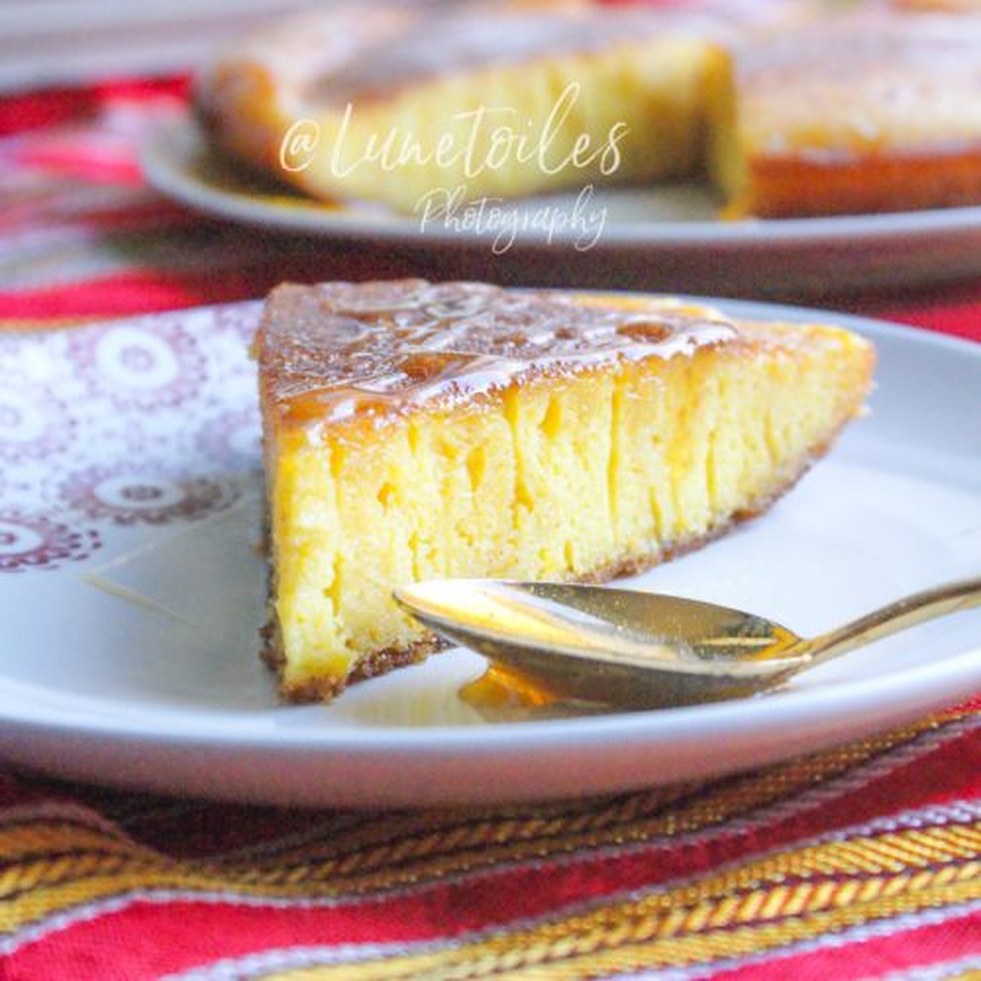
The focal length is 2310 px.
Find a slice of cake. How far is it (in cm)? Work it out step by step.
Location: (515, 446)
Opposite edges: (273, 499), (868, 363)
Apparent size = sqrt((868 - 273)^2 + (499 - 363)^2) = 610 px
Real size ≈ 9.5 cm
Distance = focal length * real size / apparent size = 2310 * 9.5 / 610 = 36.0 cm
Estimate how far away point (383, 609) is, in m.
0.339
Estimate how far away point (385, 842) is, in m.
0.296
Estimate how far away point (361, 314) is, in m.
0.386
